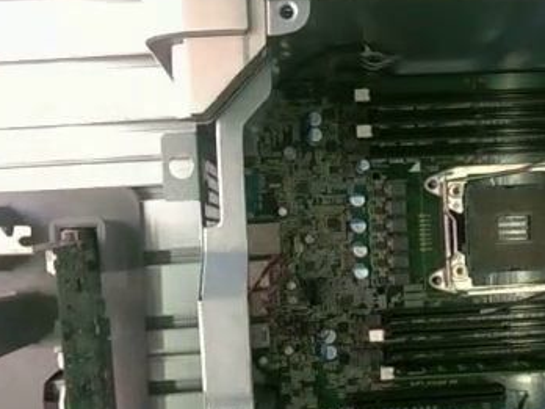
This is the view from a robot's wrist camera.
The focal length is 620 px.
The depth at the gpu located at 85,378 is 314 mm.
The spot at pixel 312,296 and the gpu located at 85,378 sit about 129 mm from each other.
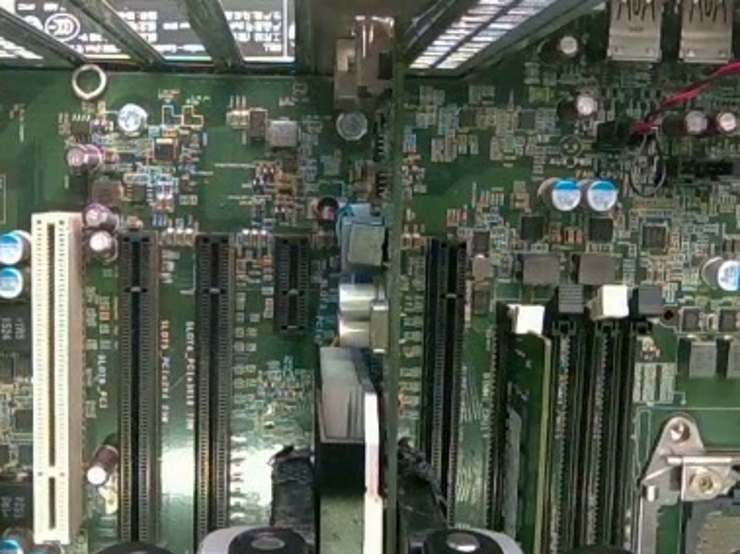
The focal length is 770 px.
The depth at the motherboard located at 262,172 is 202 mm.
The spot at pixel 516,510 and the gpu located at 346,443 sit about 112 mm from each other.
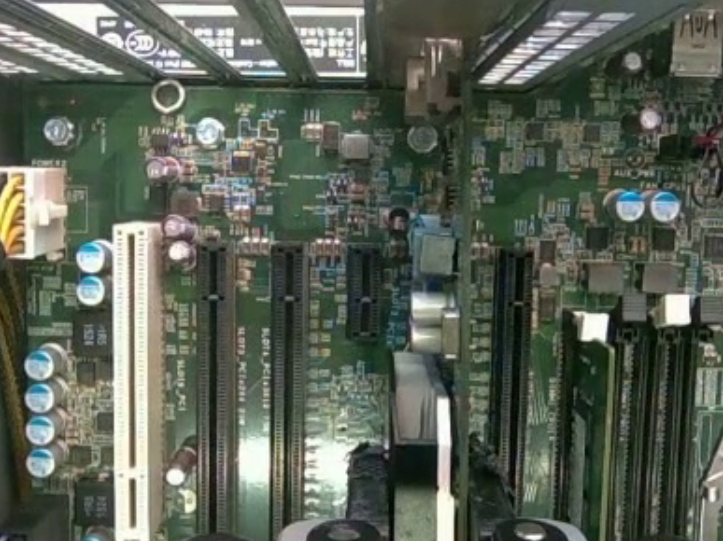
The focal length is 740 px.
The depth at the green motherboard located at 675,153 is 194 mm.
The gpu located at 419,433 and the spot at pixel 101,506 sit about 119 mm from each other.
